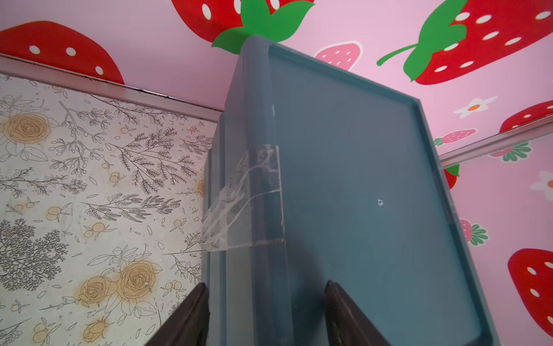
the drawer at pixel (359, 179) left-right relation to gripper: right
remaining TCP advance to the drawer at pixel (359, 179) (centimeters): 6.0
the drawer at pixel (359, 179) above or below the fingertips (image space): above
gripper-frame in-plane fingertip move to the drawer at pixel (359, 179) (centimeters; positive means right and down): 6.3, -2.6
